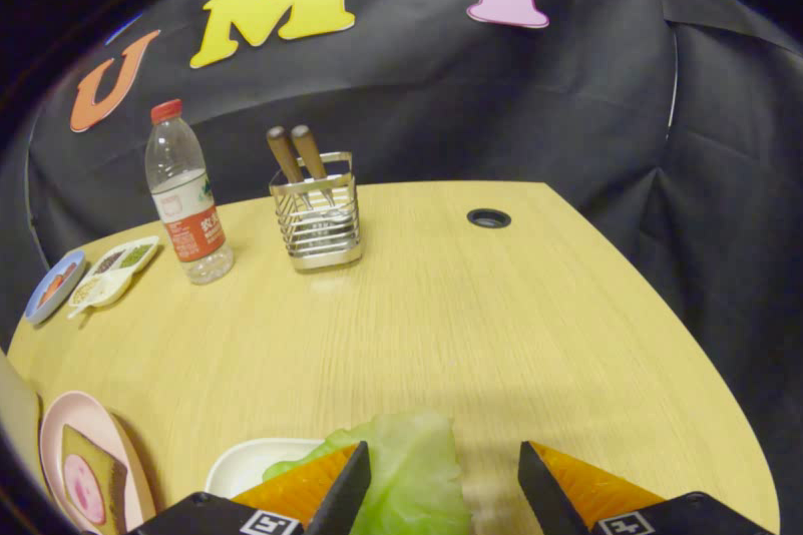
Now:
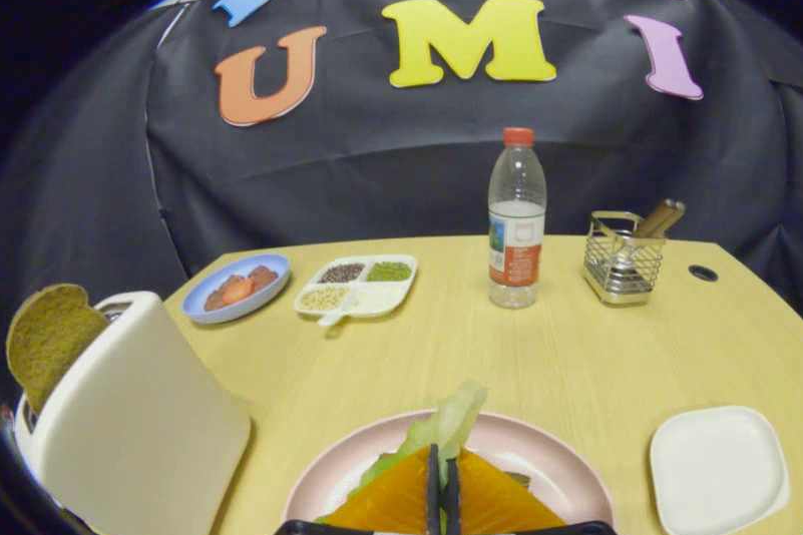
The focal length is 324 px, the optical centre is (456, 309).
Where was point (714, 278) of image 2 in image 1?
[504, 223]
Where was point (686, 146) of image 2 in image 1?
[526, 80]
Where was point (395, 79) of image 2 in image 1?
[194, 61]
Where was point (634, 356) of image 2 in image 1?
[272, 342]
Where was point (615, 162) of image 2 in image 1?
[413, 102]
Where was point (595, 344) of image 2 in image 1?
[239, 325]
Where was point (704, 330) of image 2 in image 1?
[426, 301]
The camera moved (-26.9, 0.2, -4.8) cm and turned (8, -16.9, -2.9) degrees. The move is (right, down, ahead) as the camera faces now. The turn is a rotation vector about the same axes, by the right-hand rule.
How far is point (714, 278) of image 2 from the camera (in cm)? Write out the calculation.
Match in image 1: (504, 223)
Lens distortion: too large to triangulate
Estimated depth ≈ 44.3 cm
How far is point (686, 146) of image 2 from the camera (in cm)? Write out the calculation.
Match in image 1: (526, 80)
Lens distortion: too large to triangulate
Estimated depth ≈ 53.2 cm
